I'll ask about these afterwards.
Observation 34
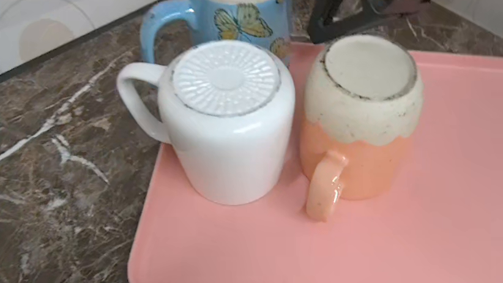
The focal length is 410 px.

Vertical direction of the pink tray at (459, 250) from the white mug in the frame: down
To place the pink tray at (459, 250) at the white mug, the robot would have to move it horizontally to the left in the image.
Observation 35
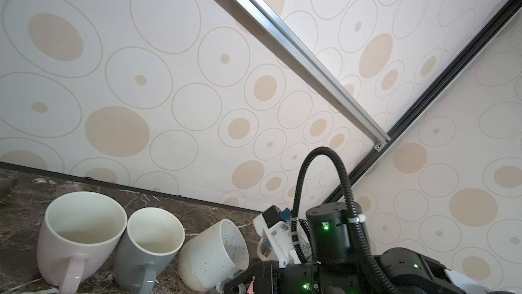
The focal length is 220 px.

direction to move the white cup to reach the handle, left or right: left
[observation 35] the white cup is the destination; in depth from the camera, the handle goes farther
